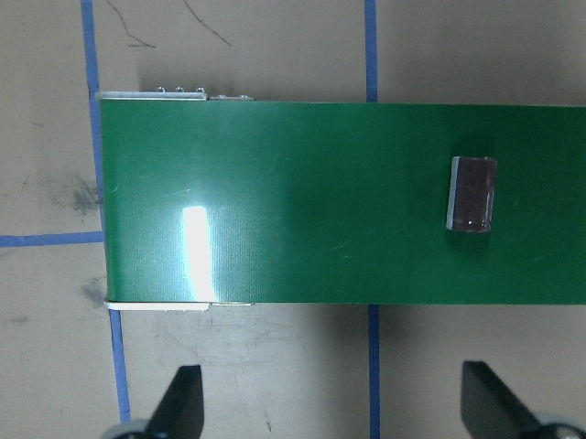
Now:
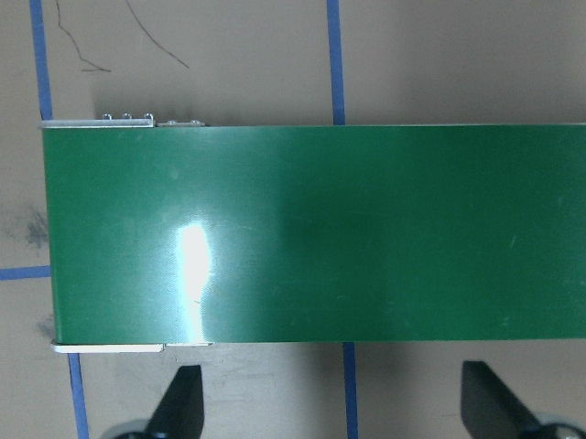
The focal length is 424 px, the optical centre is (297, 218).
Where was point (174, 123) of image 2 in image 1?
[224, 97]
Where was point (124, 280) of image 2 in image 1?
[174, 243]
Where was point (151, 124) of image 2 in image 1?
[204, 98]
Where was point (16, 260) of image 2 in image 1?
[61, 226]
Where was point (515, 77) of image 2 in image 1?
[538, 62]
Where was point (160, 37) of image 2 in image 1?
[203, 16]
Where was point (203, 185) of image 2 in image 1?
[250, 156]
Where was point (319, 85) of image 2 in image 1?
[353, 65]
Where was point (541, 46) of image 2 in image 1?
[563, 33]
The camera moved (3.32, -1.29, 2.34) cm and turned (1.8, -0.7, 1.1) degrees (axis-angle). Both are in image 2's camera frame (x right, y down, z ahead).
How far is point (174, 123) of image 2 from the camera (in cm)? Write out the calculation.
In image 1: (224, 97)
Lens distortion: small
With the camera's turn undone = (224, 97) rotated by (-1.8, 0.7, -1.1) degrees = (228, 113)
Disparity in x = 228 - 174 = 54 px
Pixels from centre = 228 - 297 = -69 px
Depth = (focal length · move right - pixels from centre · move ahead) / disparity = (424 · 3.32 - (-69) · 2.34) / 54 = (1407.68 - (-161.46)) / 54 = 1569.14 / 54 = 29.1 cm
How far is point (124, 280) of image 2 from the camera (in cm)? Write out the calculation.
In image 1: (174, 243)
Lens distortion: small
With the camera's turn undone = (174, 243) rotated by (-1.8, 0.7, -1.1) degrees = (180, 259)
Disparity in x = 180 - 124 = 56 px
Pixels from centre = 180 - 297 = -117 px
Depth = (focal length · move right - pixels from centre · move ahead) / disparity = (424 · 3.32 - (-117) · 2.34) / 56 = (1407.68 - (-273.78)) / 56 = 1681.46 / 56 = 30.0 cm
